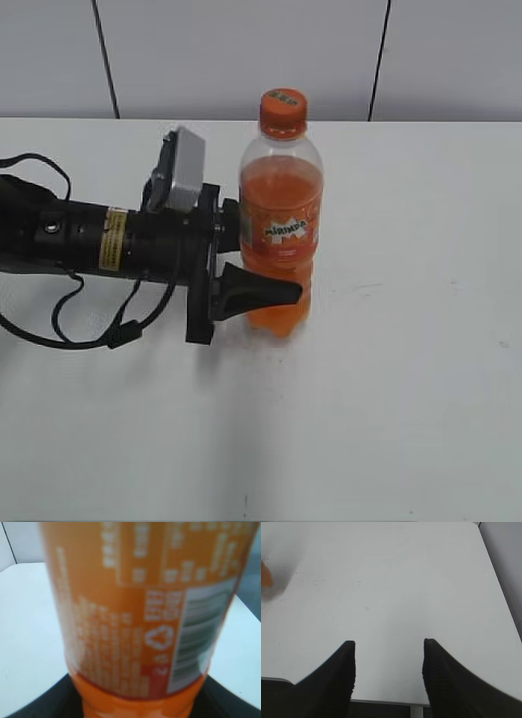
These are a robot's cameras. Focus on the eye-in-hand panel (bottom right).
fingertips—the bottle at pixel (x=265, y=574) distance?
15.3 inches
